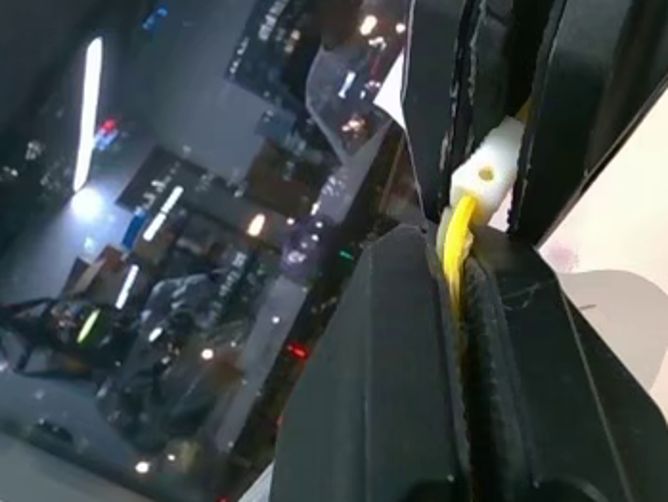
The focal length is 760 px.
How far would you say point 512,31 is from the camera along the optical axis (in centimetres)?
7.9

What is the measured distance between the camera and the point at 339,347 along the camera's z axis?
0.239ft

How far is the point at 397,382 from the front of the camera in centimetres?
6.5

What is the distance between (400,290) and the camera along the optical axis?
0.075 meters

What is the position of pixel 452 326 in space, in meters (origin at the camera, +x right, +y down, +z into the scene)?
(0.011, 0.007, 0.072)

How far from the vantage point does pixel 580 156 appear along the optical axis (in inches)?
3.03

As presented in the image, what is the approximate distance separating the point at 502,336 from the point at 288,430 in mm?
21

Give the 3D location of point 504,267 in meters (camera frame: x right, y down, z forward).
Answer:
(0.018, 0.002, 0.078)

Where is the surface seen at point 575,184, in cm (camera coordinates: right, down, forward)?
(2.5, -0.7, 7.9)

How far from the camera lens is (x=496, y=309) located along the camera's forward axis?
0.072m

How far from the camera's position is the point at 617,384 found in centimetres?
6.8

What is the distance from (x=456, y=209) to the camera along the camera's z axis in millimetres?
75

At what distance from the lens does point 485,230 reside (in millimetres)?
75

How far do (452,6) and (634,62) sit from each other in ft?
0.065
